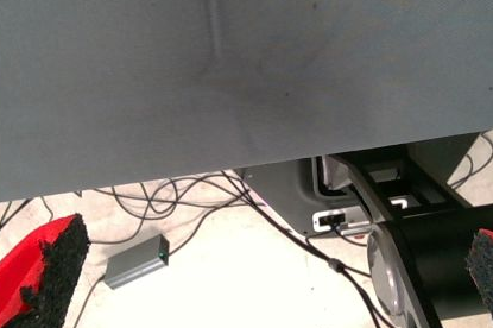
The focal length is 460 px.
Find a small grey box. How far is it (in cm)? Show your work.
Position in the image: (137, 262)
Edge pixels: (103, 277), (168, 247)
Size in pixels = √((168 - 103)² + (277 - 247)²) = 72 px
Real size ≈ 22.7 cm
Depth = focal length · real size / size in pixels = 460 · 22.7 / 72 = 145.0 cm
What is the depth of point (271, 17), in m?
0.21
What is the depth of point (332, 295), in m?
1.68
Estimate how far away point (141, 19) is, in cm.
20.5
